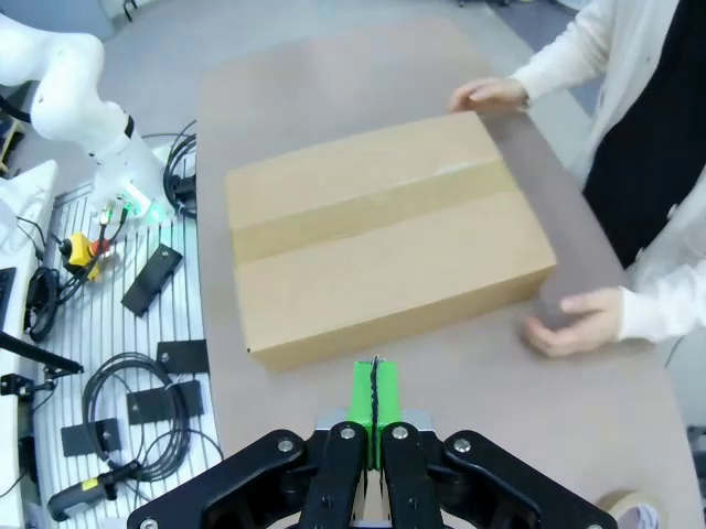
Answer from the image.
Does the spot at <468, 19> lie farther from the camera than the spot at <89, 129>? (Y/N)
Y
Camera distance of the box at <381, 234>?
I'd estimate 434 millimeters.
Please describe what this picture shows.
A closed cardboard box sits on a table in front of a black and green gripper, with a person's hands close to it and a white robot arm and cables off to the left.
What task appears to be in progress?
Possibly positioning or handling a package
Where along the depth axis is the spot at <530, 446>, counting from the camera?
415 millimeters or so.
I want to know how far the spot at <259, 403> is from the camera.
Looks like 470 millimeters.
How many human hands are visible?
Two hands
